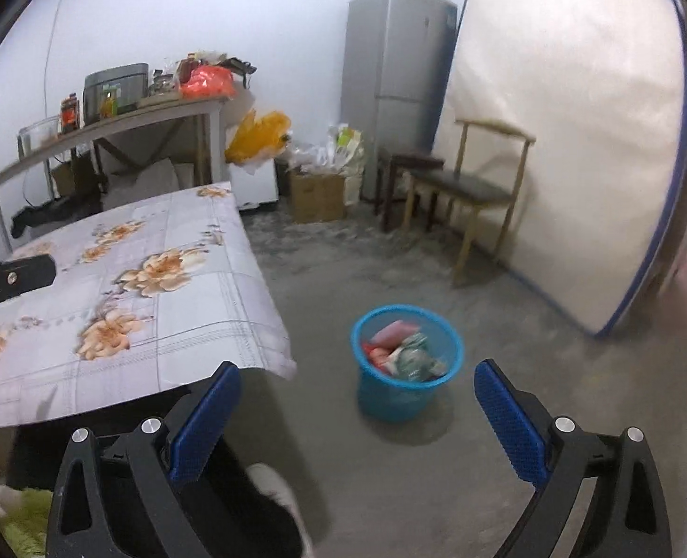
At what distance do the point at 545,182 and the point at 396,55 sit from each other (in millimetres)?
1196

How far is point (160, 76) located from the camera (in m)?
0.740

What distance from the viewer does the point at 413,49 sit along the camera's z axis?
139.2cm

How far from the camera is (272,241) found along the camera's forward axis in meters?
1.442

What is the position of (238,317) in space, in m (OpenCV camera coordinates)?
(-0.107, 0.039, 0.279)

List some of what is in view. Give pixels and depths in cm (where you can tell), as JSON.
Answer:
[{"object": "round blue mesh plastic bin", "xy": [406, 362]}, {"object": "flower-patterned table", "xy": [173, 315], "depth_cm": 26.5}]

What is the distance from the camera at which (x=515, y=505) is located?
43.9 cm

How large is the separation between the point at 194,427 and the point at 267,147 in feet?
6.278

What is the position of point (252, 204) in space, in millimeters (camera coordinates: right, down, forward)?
(-567, -465, 1692)

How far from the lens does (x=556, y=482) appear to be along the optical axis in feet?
0.129

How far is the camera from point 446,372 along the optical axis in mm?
591

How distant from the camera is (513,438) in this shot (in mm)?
69

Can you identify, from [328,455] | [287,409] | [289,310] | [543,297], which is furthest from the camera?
[543,297]

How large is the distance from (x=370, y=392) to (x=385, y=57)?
182.4cm

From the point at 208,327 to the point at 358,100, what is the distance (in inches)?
78.78

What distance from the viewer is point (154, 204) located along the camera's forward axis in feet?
1.841

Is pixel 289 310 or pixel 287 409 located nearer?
pixel 287 409

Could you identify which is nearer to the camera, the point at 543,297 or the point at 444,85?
the point at 543,297
